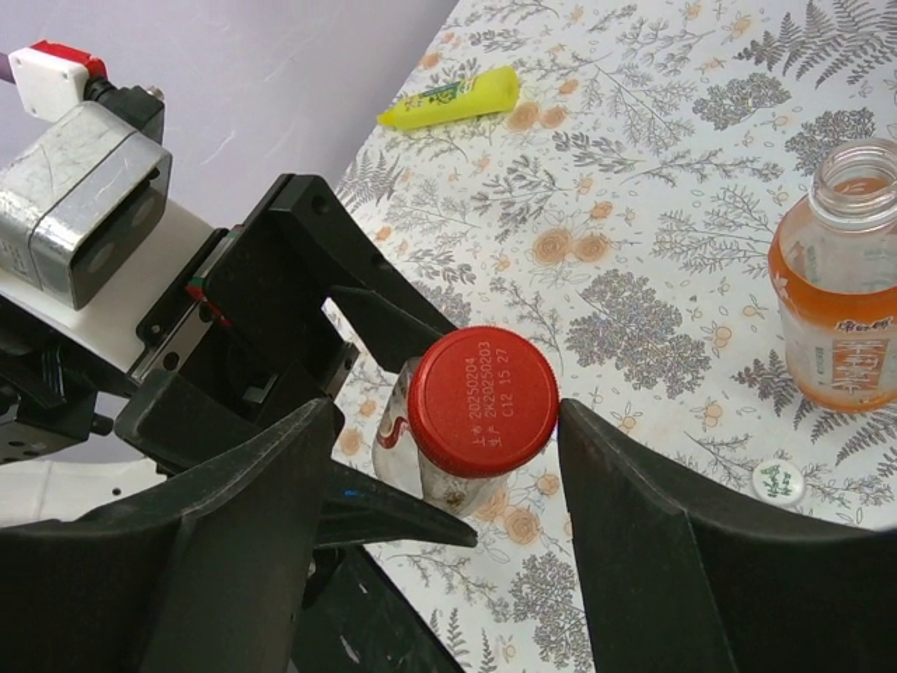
remaining gripper advance to the orange bottle at (833, 253)? 8.0 centimeters
How far must the arm move sideways so the gripper is aligned with the red cap at (484, 400)? 1.0 centimeters right
left or right of the gripper, the orange bottle at (833, 253)? right
